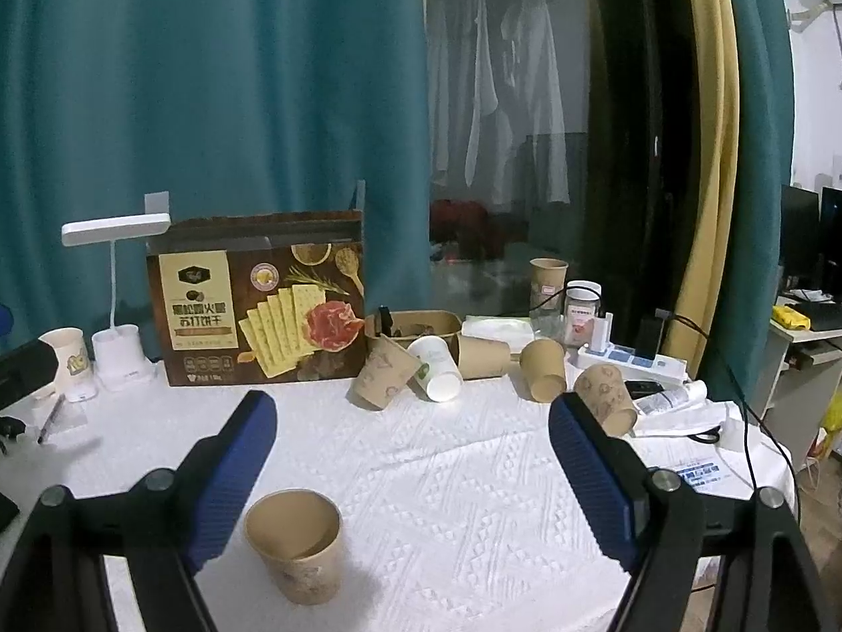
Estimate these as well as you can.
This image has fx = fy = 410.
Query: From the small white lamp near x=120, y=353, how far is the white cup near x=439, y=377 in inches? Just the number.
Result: 20.8
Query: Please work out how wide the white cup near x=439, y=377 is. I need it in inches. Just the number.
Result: 2.4
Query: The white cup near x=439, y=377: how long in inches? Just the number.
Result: 4.0
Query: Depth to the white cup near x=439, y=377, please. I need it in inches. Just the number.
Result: 22.1
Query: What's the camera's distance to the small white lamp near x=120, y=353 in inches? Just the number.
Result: 22.0
